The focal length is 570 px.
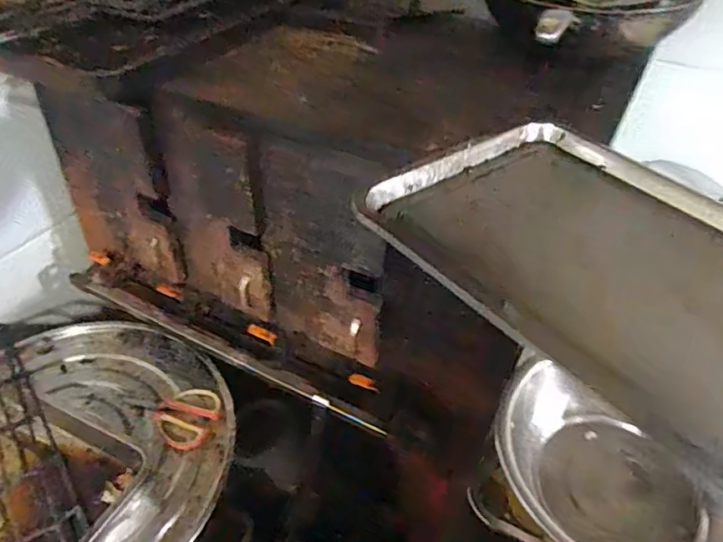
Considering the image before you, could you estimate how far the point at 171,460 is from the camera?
34.14 inches

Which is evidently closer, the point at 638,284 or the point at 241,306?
the point at 638,284

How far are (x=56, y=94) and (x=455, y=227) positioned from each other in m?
0.839

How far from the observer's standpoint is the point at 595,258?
0.501m

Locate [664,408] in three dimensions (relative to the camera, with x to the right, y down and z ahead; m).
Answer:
(0.197, 0.090, 0.387)

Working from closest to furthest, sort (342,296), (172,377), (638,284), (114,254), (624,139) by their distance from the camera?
(638,284)
(342,296)
(172,377)
(114,254)
(624,139)

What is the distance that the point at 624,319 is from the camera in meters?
0.450

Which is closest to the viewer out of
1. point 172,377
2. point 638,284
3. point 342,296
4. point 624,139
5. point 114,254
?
point 638,284

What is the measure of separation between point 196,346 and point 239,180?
34.8 centimetres

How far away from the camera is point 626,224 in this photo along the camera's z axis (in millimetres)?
530

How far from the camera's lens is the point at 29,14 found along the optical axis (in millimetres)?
847

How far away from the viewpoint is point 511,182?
0.564 meters

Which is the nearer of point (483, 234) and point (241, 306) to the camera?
point (483, 234)

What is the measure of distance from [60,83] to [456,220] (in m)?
0.817

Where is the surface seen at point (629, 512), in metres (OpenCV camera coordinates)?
(0.287, 0.258, 0.634)

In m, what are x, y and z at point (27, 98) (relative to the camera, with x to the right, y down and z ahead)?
(-0.601, -0.310, 0.981)

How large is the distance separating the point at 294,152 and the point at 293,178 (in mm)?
37

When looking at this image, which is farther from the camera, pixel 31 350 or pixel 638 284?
pixel 31 350

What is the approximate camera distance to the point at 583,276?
48.5cm

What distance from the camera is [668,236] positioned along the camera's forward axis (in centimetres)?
51.5

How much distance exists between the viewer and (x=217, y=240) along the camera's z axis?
0.895m

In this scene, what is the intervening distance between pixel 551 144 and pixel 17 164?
37.48 inches

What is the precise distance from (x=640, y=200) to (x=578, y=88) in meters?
0.316
